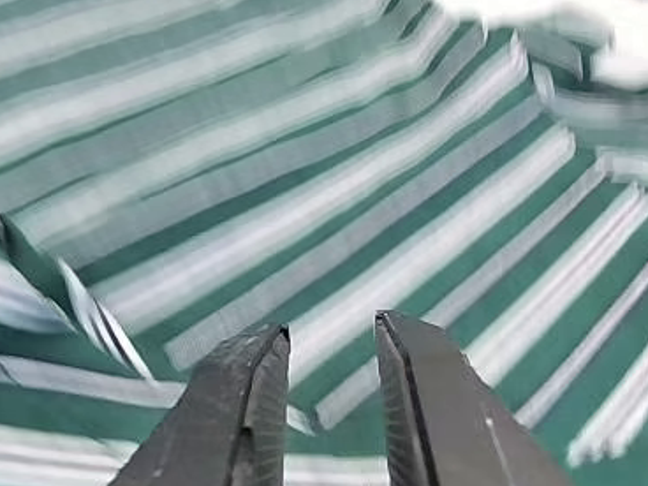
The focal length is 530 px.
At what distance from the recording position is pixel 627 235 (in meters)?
0.251

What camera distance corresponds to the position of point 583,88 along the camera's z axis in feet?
1.004

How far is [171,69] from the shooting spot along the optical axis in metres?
0.267

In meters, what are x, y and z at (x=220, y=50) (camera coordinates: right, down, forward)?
(-0.053, -0.097, 0.283)

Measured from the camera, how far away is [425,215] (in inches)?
9.52

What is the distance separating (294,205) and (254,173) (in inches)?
0.93

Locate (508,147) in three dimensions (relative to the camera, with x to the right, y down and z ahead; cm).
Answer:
(8.9, -4.6, 27.5)

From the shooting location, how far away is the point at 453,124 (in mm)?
280

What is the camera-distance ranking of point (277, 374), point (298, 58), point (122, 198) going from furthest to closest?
point (298, 58), point (122, 198), point (277, 374)

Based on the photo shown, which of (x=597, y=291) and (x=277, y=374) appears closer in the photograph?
(x=277, y=374)

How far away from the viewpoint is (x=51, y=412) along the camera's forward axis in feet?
0.502

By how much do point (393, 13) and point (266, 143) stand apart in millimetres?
137

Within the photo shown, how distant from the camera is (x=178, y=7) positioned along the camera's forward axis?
11.79 inches

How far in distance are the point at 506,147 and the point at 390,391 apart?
0.222m

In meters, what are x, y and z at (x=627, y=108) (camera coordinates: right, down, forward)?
(0.158, -0.069, 0.302)

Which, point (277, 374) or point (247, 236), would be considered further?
point (247, 236)

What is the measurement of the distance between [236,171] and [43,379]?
117mm

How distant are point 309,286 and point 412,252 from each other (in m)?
0.049

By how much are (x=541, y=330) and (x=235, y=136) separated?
154mm

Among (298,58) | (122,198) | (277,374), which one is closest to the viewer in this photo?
(277,374)

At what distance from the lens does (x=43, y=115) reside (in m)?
0.230

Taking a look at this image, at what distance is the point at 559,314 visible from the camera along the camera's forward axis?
0.709ft
